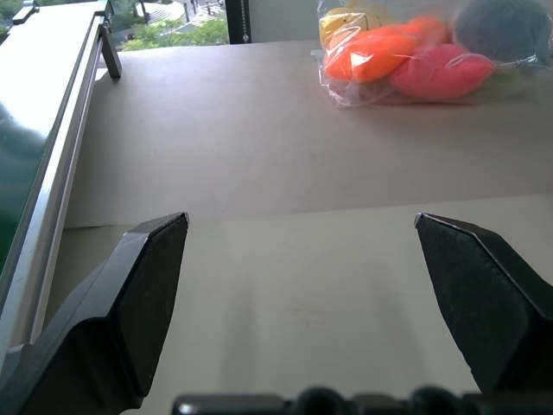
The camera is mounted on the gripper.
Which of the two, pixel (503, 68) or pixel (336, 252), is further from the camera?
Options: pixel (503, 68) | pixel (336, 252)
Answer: pixel (503, 68)
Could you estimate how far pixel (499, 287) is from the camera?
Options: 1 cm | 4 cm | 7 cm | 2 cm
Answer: 7 cm
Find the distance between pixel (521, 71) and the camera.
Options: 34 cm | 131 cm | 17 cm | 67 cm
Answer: 34 cm
